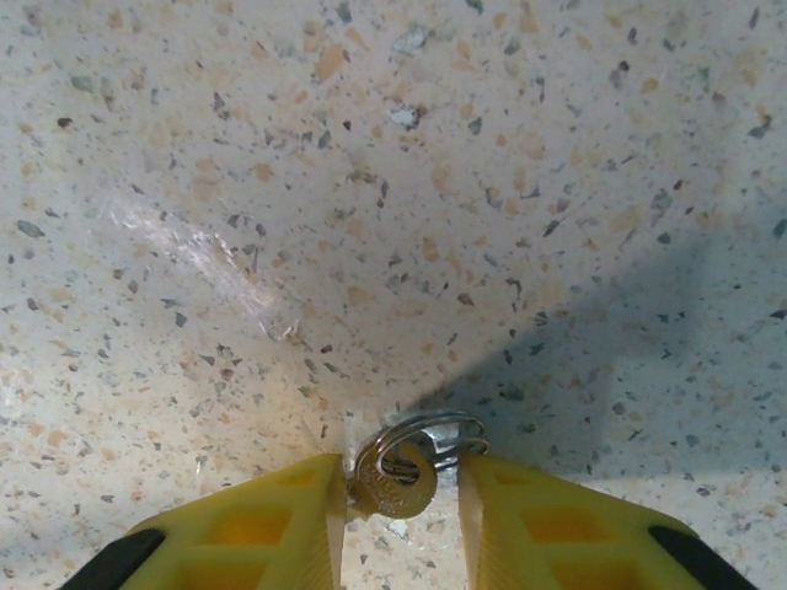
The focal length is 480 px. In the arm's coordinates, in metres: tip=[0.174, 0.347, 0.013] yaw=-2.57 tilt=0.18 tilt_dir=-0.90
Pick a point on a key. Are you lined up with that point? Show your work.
Key: pixel (397, 476)
Where the gripper would land: (402, 478)
Error right in the image ≈ -0.001 m
Error up in the image ≈ 0.001 m
Image right, in the arm's axes = (cos(yaw), sin(yaw)) = (cos(-2.57), sin(-2.57)) = (-0.841, -0.541)
Image up, in the arm's axes = (-sin(yaw), cos(yaw)) = (0.541, -0.841)
Move = error right · image right + error up · image up = -0.001 · (-0.841, -0.541) + 0.001 · (0.541, -0.841) = (0.001, 0.000) m
New position = tip + move = (0.174, 0.347) + (0.001, 0.000) = (0.175, 0.347) m
Length of the move = √(0.001² + 0.000²) = 0.001 m
Lined up (within 0.02 m)? 0.001 < 0.02, so yes
